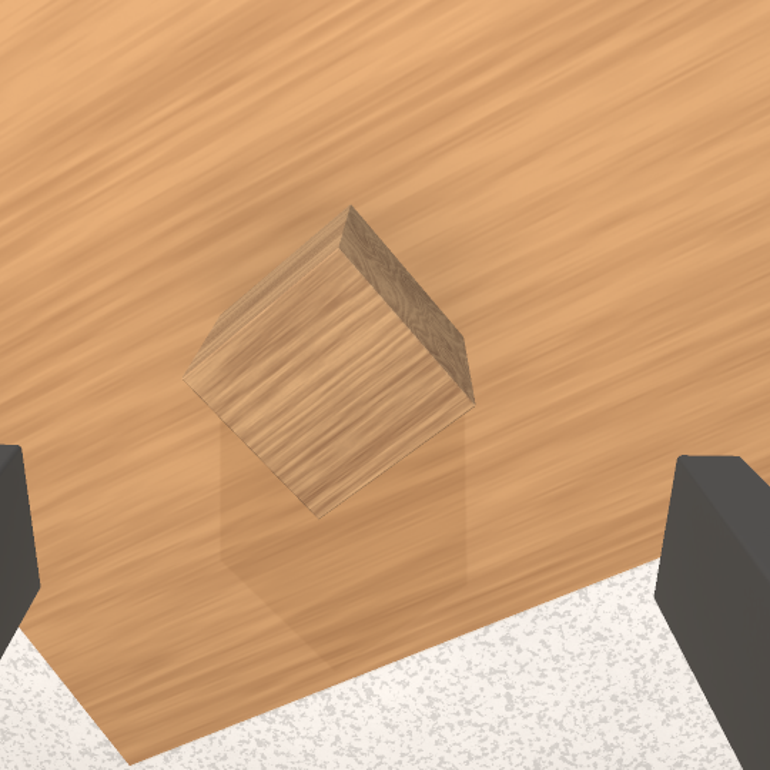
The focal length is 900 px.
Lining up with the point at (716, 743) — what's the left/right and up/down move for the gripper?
12.1 cm right, then 15.6 cm down

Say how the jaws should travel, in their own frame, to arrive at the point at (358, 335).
0.2 cm right, then 0.1 cm up, then 8.0 cm forward

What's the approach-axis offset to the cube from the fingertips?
roughly 8.0 cm

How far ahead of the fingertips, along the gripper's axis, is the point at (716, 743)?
roughly 12.3 cm

